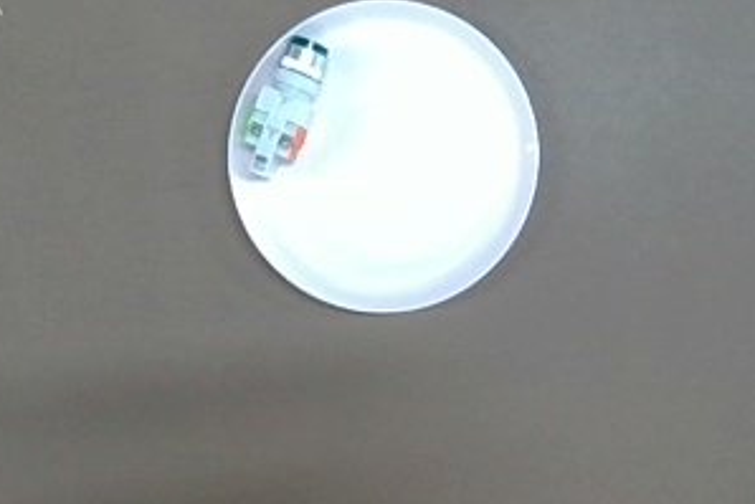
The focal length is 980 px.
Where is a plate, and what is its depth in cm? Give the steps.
Position in the image: (404, 196)
Opposite edges: (229, 155), (538, 155)
Span in the image = 538 - 229 = 309 px
True span ≈ 18.4 cm
Distance from the camera = focal length * true span / span in the image = 980 * 18.4 / 309 = 58.4 cm
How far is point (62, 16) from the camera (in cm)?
59.2
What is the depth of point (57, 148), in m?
0.602
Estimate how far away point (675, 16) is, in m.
0.582
